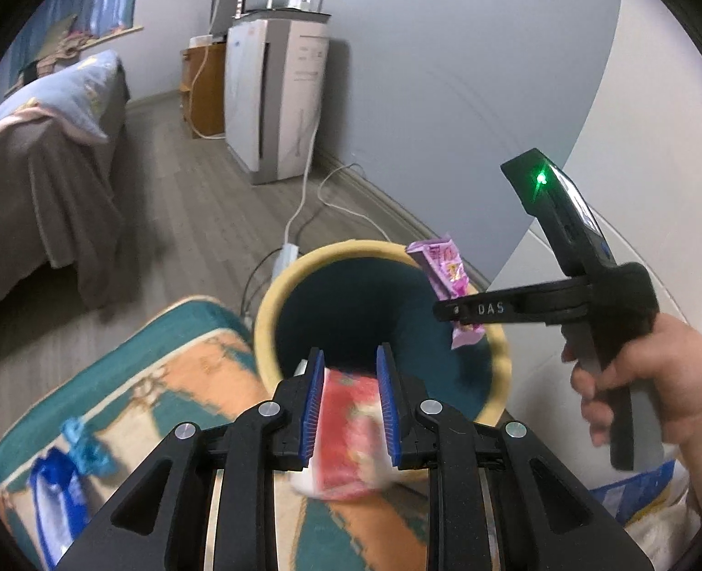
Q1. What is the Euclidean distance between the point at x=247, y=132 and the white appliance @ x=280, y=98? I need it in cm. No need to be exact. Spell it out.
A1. Seventeen centimetres

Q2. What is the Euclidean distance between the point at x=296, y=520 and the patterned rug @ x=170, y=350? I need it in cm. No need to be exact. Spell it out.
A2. Nineteen centimetres

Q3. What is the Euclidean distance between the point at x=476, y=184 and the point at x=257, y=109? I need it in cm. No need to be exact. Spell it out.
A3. Sixty-five centimetres

